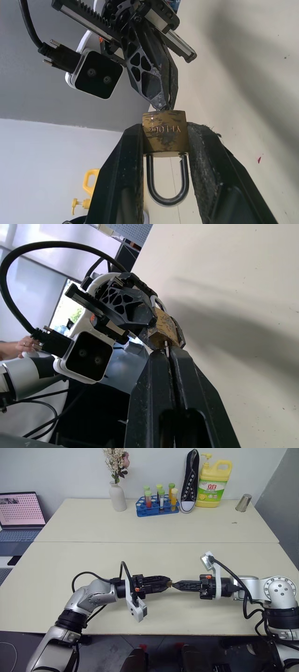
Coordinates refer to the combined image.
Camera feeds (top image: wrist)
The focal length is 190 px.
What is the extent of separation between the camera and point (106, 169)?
67 millimetres

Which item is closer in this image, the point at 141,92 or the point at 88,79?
the point at 141,92

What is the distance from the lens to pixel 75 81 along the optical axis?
0.533ft

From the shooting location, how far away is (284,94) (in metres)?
0.158

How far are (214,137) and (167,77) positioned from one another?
1.94 inches

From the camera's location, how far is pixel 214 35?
28.6cm

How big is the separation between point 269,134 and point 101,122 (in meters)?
0.726

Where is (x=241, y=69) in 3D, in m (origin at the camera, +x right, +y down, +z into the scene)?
(0.109, -0.051, 0.217)

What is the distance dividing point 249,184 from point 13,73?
2.589 feet

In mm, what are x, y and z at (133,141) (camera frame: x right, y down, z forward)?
(-7, 12, 78)

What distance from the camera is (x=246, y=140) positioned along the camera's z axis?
197mm

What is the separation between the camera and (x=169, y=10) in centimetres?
12.6

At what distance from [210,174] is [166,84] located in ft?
0.197

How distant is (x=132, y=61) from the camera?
127 millimetres

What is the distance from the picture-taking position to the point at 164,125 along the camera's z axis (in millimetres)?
95

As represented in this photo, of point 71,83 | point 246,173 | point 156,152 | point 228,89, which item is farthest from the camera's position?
point 228,89

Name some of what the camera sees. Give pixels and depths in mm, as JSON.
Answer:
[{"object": "brass padlock", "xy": [165, 131], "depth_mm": 94}]

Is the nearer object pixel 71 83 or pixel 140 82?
pixel 140 82
